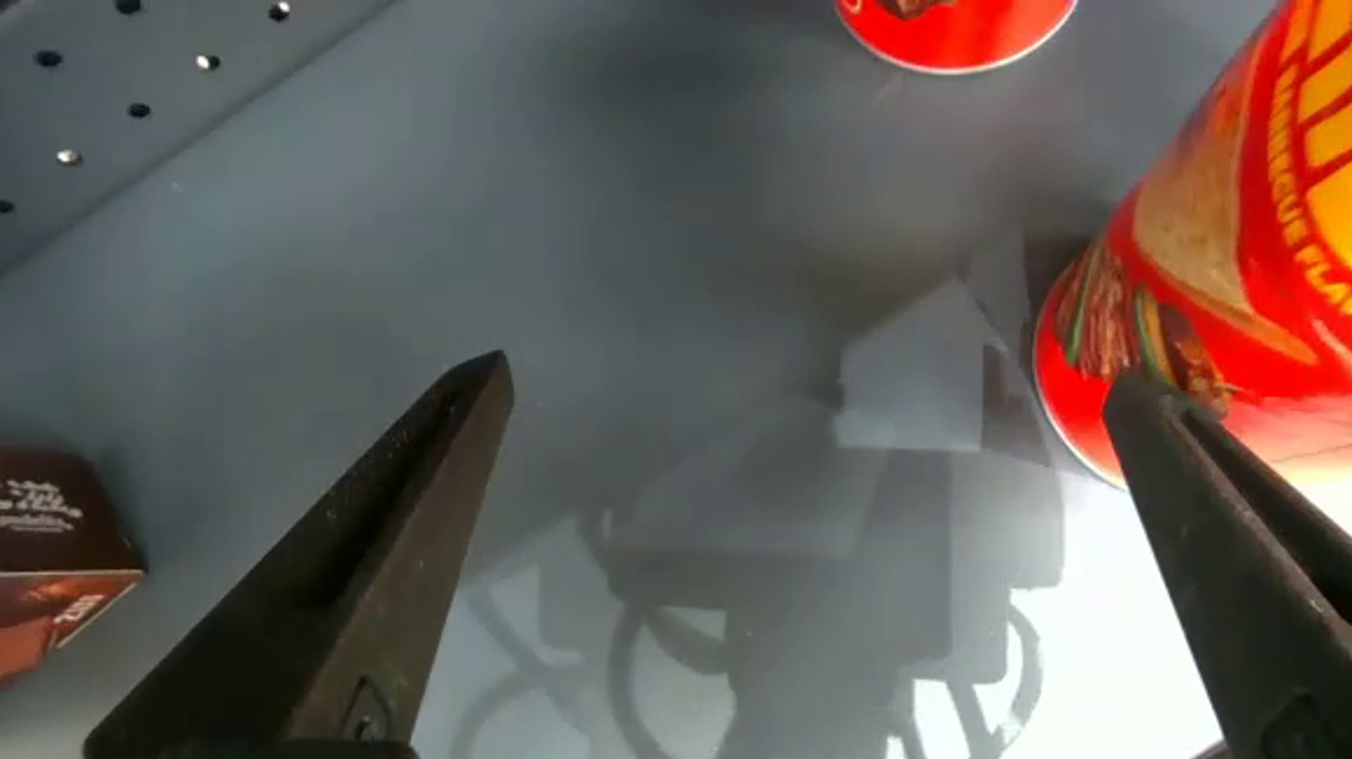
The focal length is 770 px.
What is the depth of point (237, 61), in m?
0.224
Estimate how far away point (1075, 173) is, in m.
0.195
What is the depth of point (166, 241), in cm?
23.1
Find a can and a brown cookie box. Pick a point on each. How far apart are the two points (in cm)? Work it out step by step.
Can: pixel (942, 36), depth ≈ 19.1 cm
Brown cookie box: pixel (71, 561), depth ≈ 19.4 cm
Offset across the image ≈ 25.8 cm
Depth offset = 19.4 - 19.1 = 0.3 cm
Distance = √(offset across the image² + depth offset²) = √(25.8² + 0.3²) = 25.8 cm
